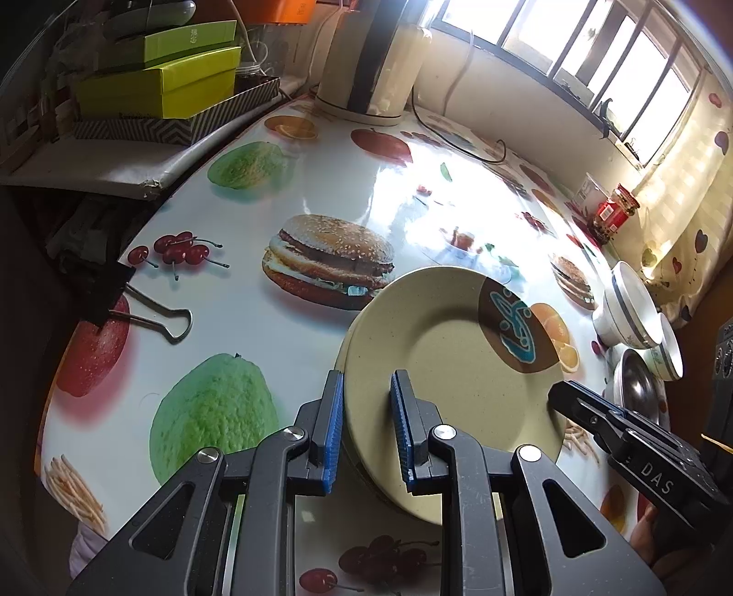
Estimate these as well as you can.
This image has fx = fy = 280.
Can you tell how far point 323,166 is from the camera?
Roughly 25.6 cm from the viewpoint.
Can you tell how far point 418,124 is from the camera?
Roughly 41.4 cm from the viewpoint.
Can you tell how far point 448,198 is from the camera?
Roughly 28.5 cm from the viewpoint.
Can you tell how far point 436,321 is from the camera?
Roughly 15.2 cm from the viewpoint.
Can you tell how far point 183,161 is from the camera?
Roughly 22.5 cm from the viewpoint.
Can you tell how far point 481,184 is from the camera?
Roughly 33.6 cm from the viewpoint.
